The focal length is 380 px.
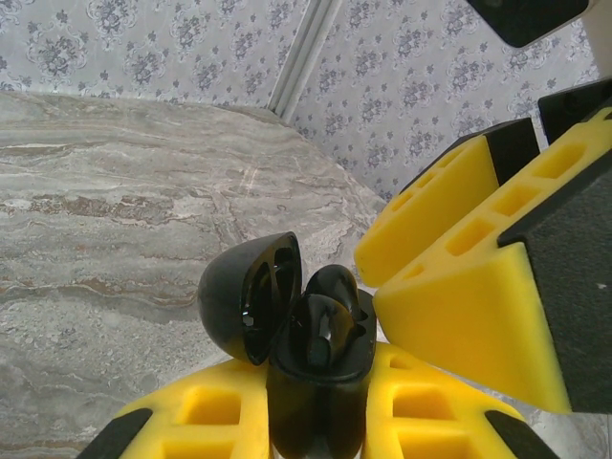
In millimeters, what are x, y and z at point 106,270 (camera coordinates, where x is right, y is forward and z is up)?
(-159, 290, -31)

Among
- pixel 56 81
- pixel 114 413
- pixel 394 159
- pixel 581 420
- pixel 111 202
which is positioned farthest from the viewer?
pixel 394 159

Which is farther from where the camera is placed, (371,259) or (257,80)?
(257,80)

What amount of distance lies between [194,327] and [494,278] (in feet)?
0.847

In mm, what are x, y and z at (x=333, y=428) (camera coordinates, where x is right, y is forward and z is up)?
(4, 68, -36)

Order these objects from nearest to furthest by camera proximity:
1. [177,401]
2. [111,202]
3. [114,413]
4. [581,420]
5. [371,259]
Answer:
[177,401] < [371,259] < [114,413] < [111,202] < [581,420]

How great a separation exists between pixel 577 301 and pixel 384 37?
70.8 centimetres

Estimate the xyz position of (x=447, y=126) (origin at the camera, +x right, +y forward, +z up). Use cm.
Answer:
(23.3, 63.8, 17.6)

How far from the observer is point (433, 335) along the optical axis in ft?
0.268

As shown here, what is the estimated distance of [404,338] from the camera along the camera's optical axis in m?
0.088

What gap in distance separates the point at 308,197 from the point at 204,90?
0.299m

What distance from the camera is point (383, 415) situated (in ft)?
0.198

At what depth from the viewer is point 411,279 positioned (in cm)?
8.5

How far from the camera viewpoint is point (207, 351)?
0.901ft

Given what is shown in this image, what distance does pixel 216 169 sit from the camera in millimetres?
481

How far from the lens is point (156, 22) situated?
52.2cm

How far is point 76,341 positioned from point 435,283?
24.6 centimetres

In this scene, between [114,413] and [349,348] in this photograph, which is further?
[114,413]

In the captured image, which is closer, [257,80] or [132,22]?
[132,22]

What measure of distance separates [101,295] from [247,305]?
24.8cm

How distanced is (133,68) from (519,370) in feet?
2.014

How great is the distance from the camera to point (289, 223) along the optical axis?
0.459 meters

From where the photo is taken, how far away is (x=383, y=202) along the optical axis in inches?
25.10
